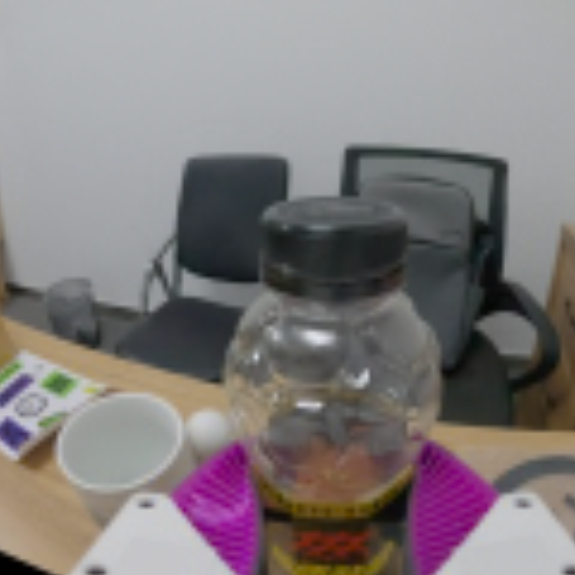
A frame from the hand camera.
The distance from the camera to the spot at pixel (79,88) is 1.58 m.
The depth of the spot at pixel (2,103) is 1.76 m.
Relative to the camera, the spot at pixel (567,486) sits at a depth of 0.26 m.
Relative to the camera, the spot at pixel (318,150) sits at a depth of 1.38 m.
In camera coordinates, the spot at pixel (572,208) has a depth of 1.16 m.
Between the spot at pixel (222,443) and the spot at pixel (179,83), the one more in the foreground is the spot at pixel (222,443).
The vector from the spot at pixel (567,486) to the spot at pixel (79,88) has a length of 2.08 m.
